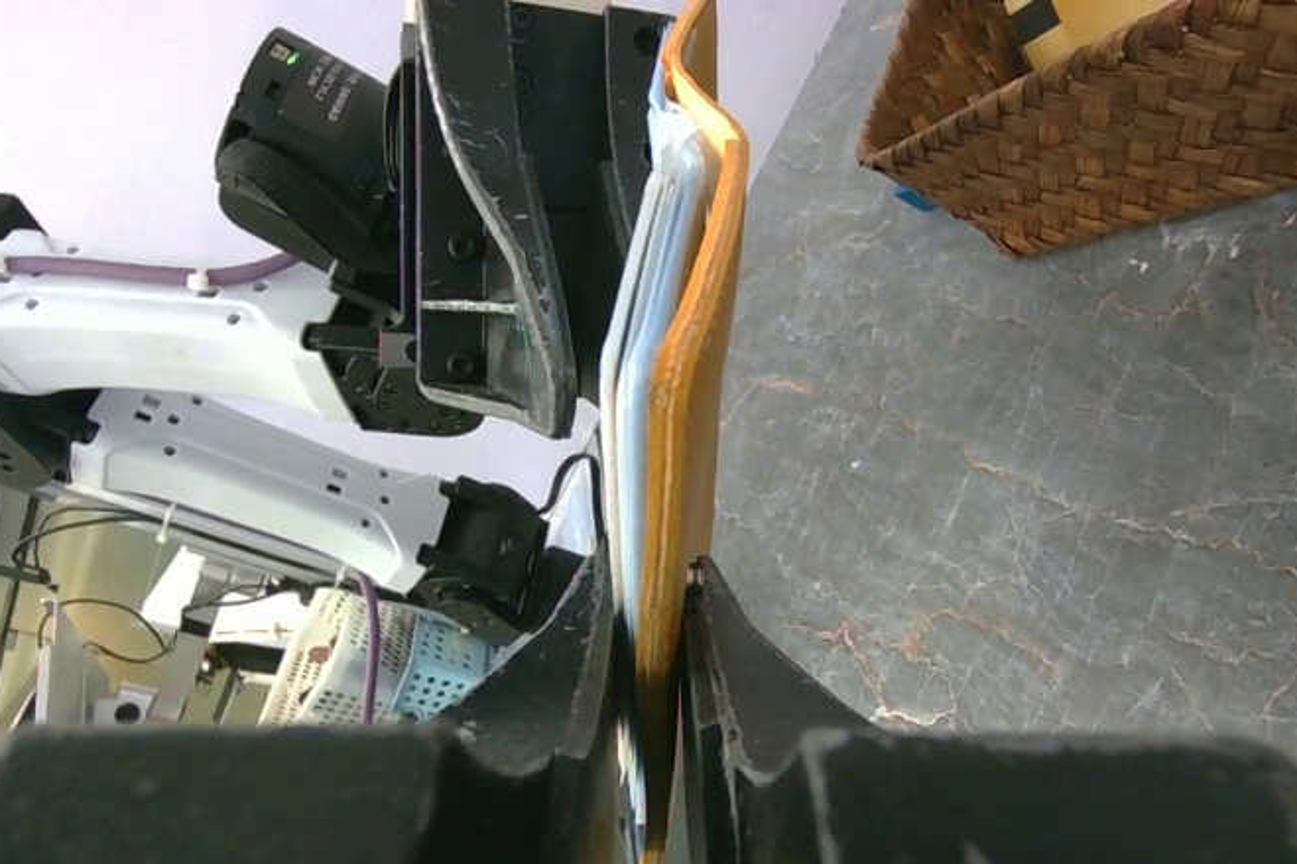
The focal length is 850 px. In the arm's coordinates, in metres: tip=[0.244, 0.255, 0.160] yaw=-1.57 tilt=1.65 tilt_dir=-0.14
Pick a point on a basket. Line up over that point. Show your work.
Basket: at (1236, 99)
Spot straight below the gripper: (1215, 783)
Offset right in the image ~ 0.109 m
Offset up in the image ~ 0.117 m
Image right, in the arm's axes = (cos(yaw), sin(yaw)) = (cos(-1.57), sin(-1.57)) = (0.001, -1.000)
Image up, in the arm's axes = (-sin(yaw), cos(yaw)) = (1.000, 0.001)
Move = offset right * image right + offset up * image up = 0.109 * (0.001, -1.000) + 0.117 * (1.000, 0.001) = (0.117, -0.109) m
New position = tip + move = (0.244, 0.255) + (0.117, -0.109) = (0.361, 0.146) m
Length of the move = sqrt(0.117**2 + (-0.109)**2) = 0.160 m
Lined up to begin with (within 0.02 m)? 0.160 >= 0.02, so no
